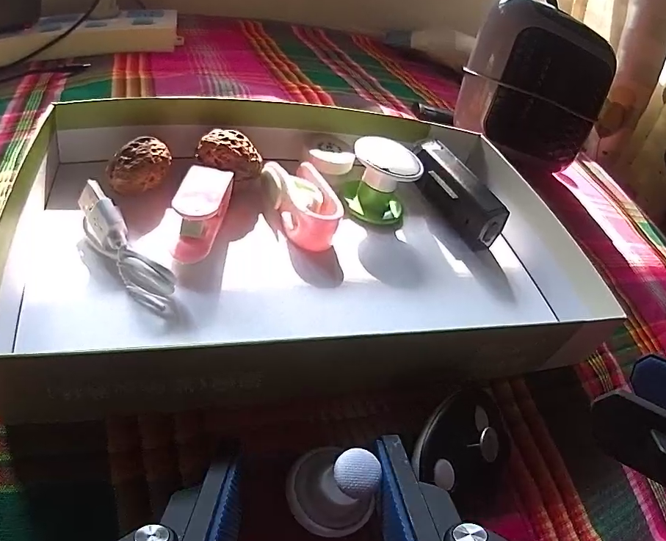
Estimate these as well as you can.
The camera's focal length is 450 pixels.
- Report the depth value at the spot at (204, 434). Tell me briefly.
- The spot at (204, 434) is at a depth of 0.12 m.
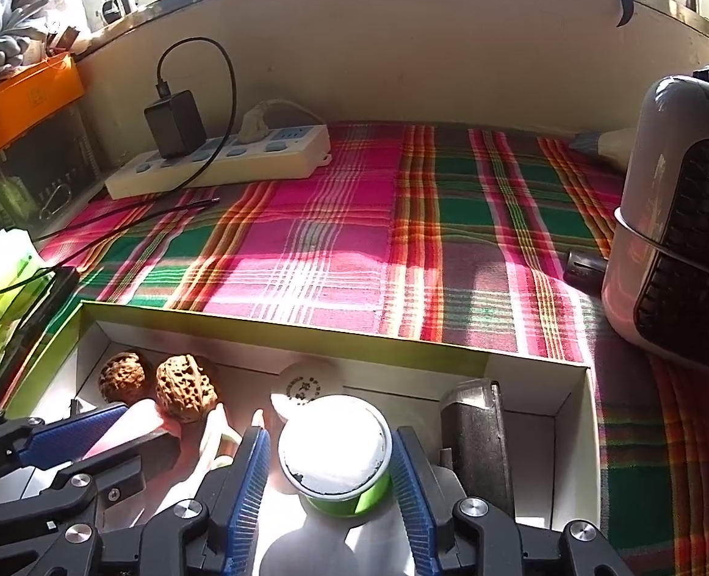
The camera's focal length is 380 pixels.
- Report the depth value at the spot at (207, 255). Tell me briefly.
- The spot at (207, 255) is at a depth of 0.24 m.
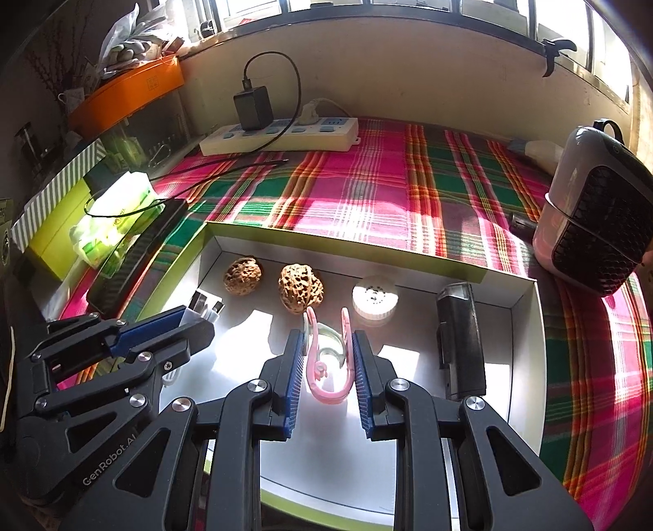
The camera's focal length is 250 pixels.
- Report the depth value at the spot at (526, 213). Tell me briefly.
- The spot at (526, 213) is at a depth of 0.20 m.
